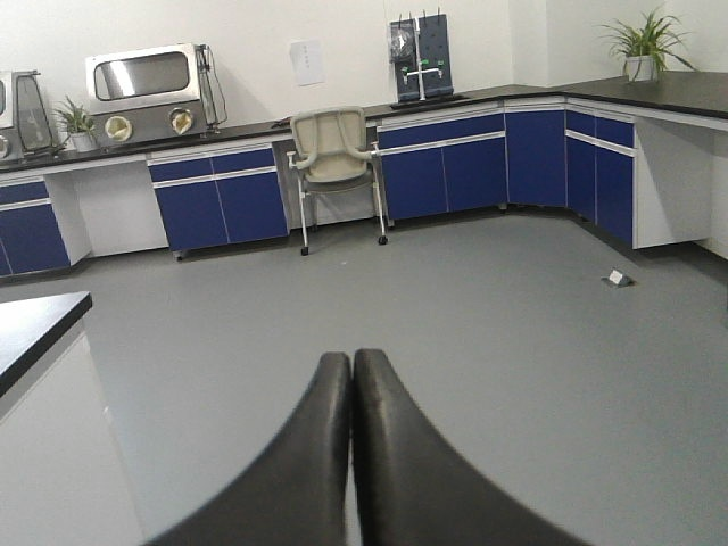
[request] Report the depth value at the point at (703, 270). A rough figure will do.
[reply] 2.4 meters
[request] From this vantage point, how far off is the point at (143, 241)? A rough figure will do.
[reply] 3.9 meters
[request] how about the point at (476, 46), is it farther than 2 meters from the camera
Yes or no?
[reply] yes
[request] How far into the scene is the point at (347, 159), counting from the camera? A rough figure will do.
[reply] 3.4 meters
[request] Which is closer to where the photo was taken from, the point at (223, 129) or the point at (303, 372)?
[reply] the point at (303, 372)
